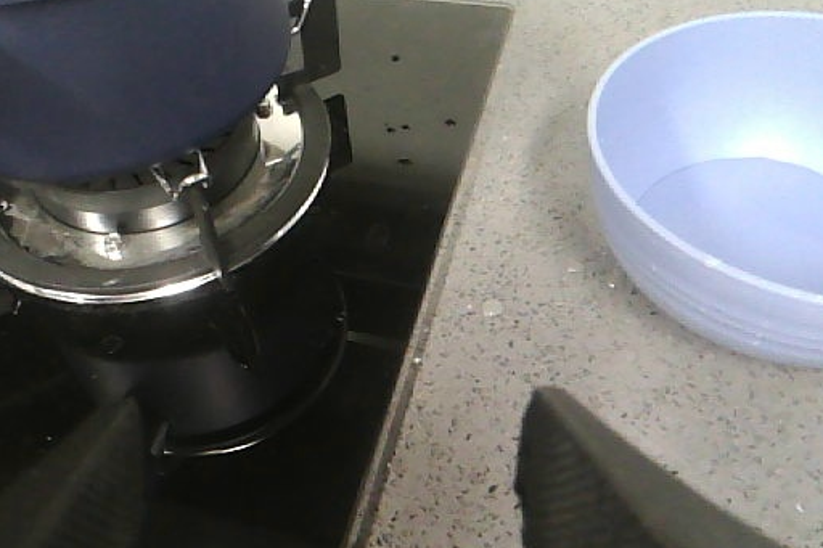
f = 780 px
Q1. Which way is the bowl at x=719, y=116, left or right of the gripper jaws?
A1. That's right.

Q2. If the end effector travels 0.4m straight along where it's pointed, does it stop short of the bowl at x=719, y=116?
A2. No.

